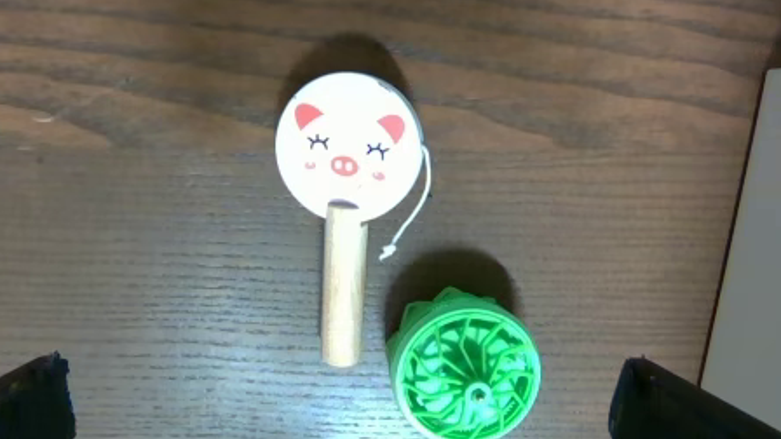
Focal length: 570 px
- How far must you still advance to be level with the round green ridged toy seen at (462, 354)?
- 8 centimeters
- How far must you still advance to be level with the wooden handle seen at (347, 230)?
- 9 centimeters
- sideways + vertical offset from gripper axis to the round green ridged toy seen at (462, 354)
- right 4 centimeters, down 6 centimeters
